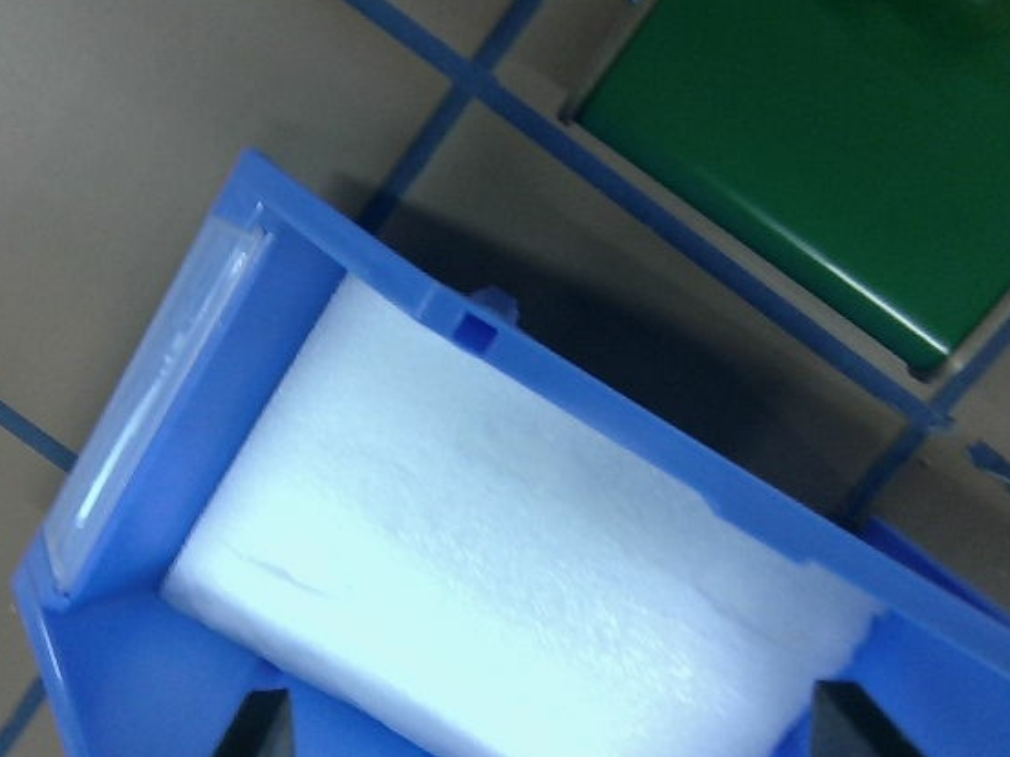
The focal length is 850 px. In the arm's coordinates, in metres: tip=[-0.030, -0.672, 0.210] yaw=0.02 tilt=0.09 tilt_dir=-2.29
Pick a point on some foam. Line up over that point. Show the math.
Foam: at (419, 536)
Spot straight below the gripper: (537, 466)
Gap right in the picture: about -0.049 m
Gap up in the picture: about -0.030 m
Picture right, in the arm's axes = (cos(yaw), sin(yaw)) = (cos(0.02), sin(0.02)) = (1.000, 0.020)
Picture up, in the arm's axes = (-sin(yaw), cos(yaw)) = (-0.020, 1.000)
Move = gap right * picture right + gap up * picture up = -0.049 * (1.000, 0.020) + (-0.030) * (-0.020, 1.000) = (-0.048, -0.031) m
New position = tip + move = (-0.030, -0.672) + (-0.048, -0.031) = (-0.078, -0.703) m
Length of the move = sqrt((-0.048)^2 + (-0.031)^2) = 0.057 m
Lined up before the move (within 0.02 m)? 0.057 >= 0.02, so no
